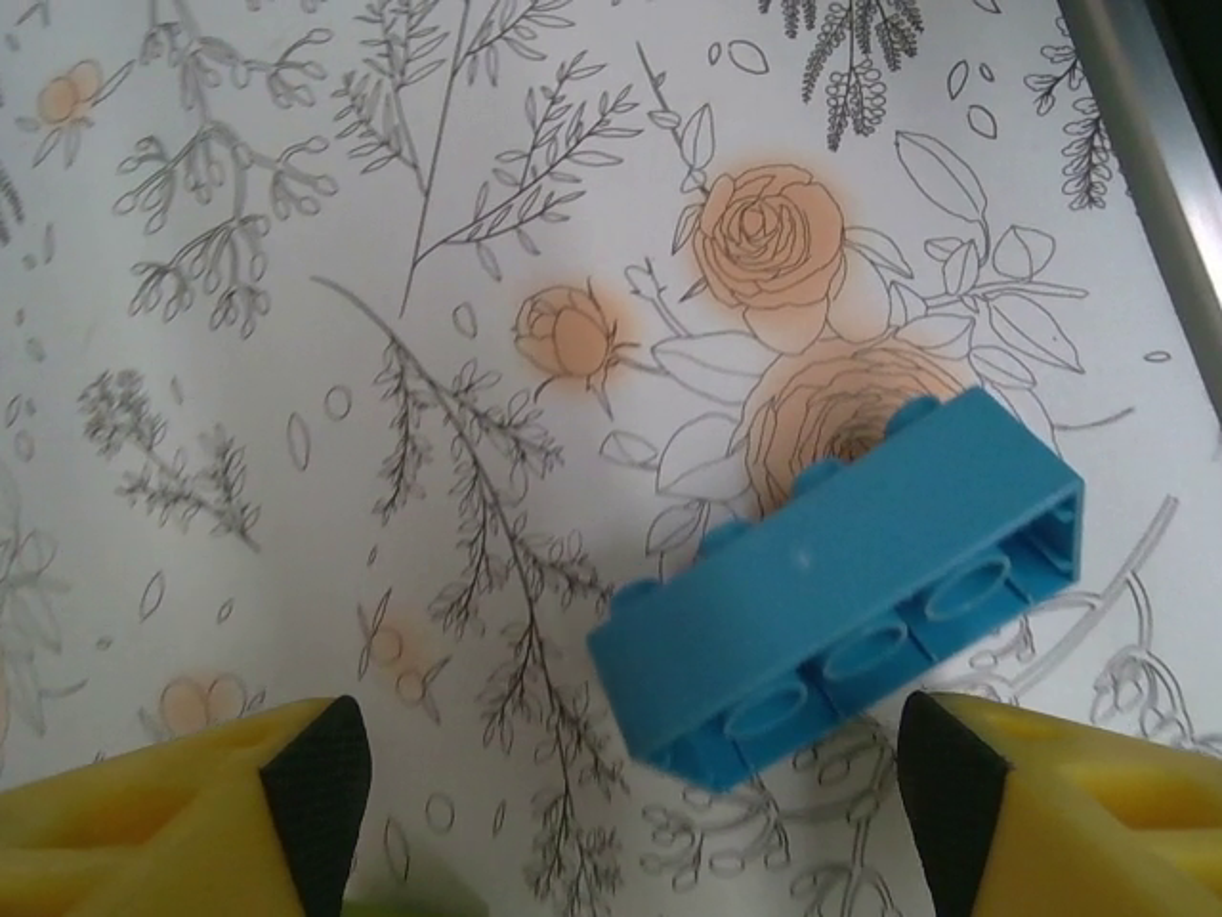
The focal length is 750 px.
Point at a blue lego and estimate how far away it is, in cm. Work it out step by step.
Pixel: (841, 583)
Edges: (617, 723), (1055, 453)
Apparent size = √((1055 - 617)² + (723 - 453)²) = 515 px
Actual size ≈ 6.3 cm
Distance = focal length × actual size / apparent size = 750 × 6.3 / 515 = 9.2 cm
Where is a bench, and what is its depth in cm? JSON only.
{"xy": [287, 478], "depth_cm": 14.7}
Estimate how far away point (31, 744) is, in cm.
15.5
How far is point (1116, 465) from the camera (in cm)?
11.6
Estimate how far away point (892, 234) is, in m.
0.126
